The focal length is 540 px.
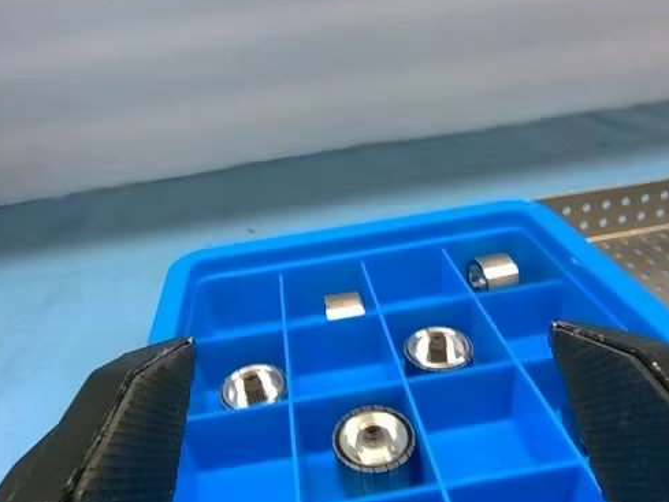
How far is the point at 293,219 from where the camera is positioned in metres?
0.54

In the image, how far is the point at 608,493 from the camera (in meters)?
0.08

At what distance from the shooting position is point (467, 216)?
14.10 inches

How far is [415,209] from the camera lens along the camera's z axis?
1.757 ft

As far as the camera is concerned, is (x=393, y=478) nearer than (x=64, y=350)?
Yes

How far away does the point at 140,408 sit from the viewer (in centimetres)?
7.5

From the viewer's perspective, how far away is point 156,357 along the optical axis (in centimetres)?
8.6

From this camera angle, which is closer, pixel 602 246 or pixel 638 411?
pixel 638 411

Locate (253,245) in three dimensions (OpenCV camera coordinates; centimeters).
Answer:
(-5.2, -0.3, 34.8)

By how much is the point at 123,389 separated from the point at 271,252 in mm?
272

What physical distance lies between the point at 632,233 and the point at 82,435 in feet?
1.51

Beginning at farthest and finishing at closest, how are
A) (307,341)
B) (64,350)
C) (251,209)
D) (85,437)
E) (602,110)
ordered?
1. (602,110)
2. (251,209)
3. (64,350)
4. (307,341)
5. (85,437)

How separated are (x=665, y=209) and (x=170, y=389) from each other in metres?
0.48

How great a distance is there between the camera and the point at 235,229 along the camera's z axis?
535 mm

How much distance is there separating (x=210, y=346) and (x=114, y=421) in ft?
0.75

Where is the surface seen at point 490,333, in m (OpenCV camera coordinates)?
(0.081, 0.043, 0.279)

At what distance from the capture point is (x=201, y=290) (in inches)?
13.22

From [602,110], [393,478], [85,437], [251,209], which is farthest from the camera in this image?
[602,110]

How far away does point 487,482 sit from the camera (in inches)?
7.68

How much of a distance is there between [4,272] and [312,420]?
402mm

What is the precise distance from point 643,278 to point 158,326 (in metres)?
0.32

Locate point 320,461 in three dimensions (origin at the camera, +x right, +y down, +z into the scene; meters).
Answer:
(-0.006, 0.098, 0.245)

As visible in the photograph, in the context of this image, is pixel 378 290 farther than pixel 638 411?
Yes
